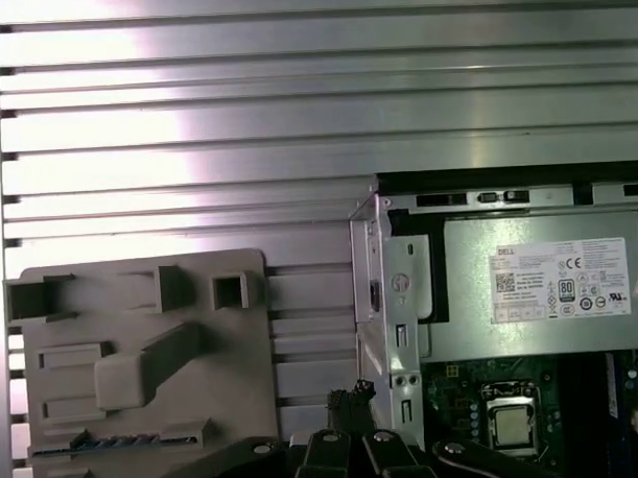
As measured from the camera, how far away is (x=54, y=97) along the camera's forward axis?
385 millimetres

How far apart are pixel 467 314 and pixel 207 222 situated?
247 mm

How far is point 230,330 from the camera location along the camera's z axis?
36.8cm

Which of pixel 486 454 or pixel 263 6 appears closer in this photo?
pixel 486 454

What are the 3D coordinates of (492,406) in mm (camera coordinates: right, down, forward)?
(151, 146, 355)

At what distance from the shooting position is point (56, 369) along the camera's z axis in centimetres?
36.3

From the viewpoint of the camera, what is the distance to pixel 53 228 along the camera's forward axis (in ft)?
1.24

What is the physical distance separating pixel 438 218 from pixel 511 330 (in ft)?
0.24

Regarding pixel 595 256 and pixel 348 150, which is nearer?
pixel 595 256

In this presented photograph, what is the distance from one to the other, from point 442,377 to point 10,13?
517mm

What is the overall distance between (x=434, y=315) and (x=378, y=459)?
0.12 m

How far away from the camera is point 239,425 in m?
0.36

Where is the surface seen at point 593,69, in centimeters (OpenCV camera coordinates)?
(26.4, -16.3, 39.4)

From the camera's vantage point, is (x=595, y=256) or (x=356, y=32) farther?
(x=356, y=32)

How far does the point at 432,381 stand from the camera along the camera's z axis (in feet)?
1.18

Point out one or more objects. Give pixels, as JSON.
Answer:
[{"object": "grey moulded tray", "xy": [136, 344]}]

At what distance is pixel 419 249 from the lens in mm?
210

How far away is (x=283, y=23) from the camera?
0.39 m
